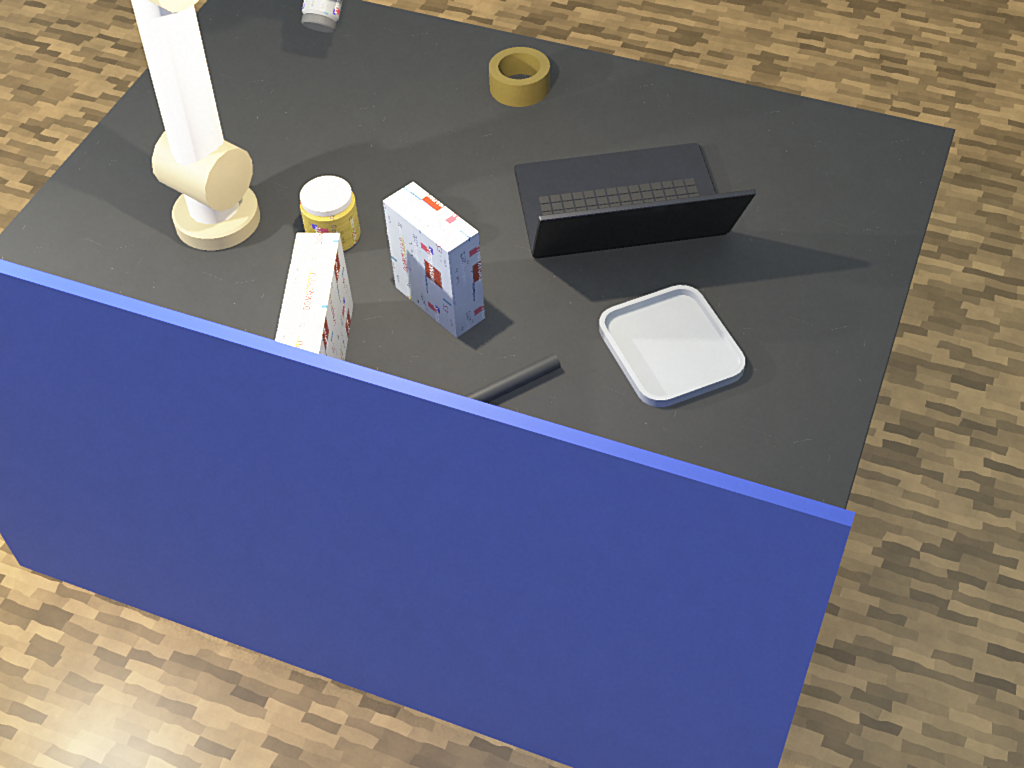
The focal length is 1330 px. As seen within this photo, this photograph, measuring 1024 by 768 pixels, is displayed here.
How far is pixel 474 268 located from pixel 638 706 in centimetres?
70.1

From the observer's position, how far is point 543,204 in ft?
7.239

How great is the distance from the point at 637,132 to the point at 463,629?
91.8 centimetres

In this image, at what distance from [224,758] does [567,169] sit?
1176mm

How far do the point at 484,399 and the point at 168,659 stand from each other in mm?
900

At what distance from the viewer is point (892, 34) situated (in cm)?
350.4

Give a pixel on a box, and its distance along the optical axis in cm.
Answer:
(435, 258), 194.3 cm

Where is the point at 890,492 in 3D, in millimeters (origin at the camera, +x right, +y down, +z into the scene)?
(741, 213, 2604)

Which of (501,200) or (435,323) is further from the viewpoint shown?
(501,200)

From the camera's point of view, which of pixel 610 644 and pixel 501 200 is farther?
pixel 501 200

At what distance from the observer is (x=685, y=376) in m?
1.980

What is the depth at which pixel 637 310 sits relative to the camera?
81.31 inches

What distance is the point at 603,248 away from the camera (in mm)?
2146

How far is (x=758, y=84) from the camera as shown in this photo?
3394 millimetres

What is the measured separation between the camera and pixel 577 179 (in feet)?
7.359

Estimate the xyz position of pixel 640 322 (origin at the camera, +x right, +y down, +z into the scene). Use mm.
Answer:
(198, -95, 2050)

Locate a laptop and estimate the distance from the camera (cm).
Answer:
(620, 188), 222.4 cm

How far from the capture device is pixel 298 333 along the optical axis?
184.9 centimetres

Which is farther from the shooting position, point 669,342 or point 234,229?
point 234,229
